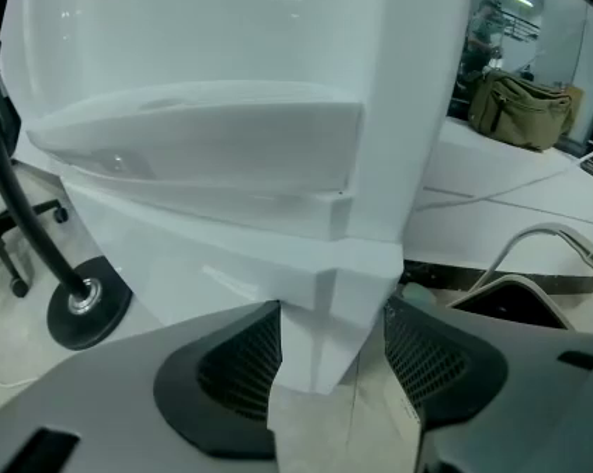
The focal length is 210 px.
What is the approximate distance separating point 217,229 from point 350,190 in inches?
2.45

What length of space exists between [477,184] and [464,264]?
0.708ft

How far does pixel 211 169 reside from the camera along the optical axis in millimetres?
78

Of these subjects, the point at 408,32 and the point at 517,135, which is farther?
the point at 517,135

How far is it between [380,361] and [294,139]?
466 millimetres

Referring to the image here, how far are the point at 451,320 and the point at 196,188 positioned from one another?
0.110 meters

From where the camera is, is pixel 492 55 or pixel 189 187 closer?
pixel 189 187

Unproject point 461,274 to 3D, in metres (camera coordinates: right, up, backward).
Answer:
(0.401, -0.111, -0.436)

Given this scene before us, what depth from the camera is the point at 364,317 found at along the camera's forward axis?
9.3cm

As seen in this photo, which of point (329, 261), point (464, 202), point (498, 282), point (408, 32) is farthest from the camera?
point (464, 202)

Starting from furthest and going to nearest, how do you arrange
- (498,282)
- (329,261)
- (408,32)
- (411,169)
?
1. (498,282)
2. (329,261)
3. (411,169)
4. (408,32)

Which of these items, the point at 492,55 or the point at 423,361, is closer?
the point at 423,361

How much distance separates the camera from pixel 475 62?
382 millimetres

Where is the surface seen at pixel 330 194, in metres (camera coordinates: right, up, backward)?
(0.012, 0.015, -0.074)

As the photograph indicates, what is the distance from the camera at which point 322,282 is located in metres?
0.088

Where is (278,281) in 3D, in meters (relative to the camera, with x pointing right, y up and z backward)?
(-0.008, -0.019, -0.093)

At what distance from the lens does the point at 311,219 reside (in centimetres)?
8.2

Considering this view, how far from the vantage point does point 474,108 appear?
0.328m

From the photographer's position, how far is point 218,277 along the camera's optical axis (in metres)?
0.106

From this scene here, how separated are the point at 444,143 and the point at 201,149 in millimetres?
368

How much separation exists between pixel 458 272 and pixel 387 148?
0.543 m

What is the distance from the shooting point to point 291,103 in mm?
57

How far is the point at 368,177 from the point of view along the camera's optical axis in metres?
0.066
